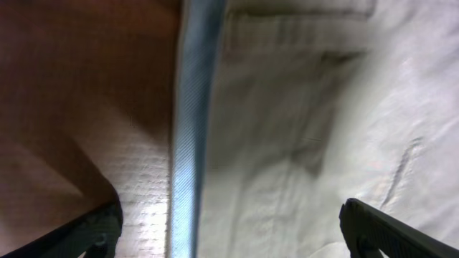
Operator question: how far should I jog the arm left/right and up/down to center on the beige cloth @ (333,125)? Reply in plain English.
The end effector points straight at the beige cloth after shifting 5.8 centimetres to the right and 1.6 centimetres up.

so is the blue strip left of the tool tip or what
Yes

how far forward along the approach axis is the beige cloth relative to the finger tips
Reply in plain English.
The axial distance from the jaws to the beige cloth is 4.8 centimetres.

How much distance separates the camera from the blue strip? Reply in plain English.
The blue strip lies at roughly 9.6 centimetres from the camera.

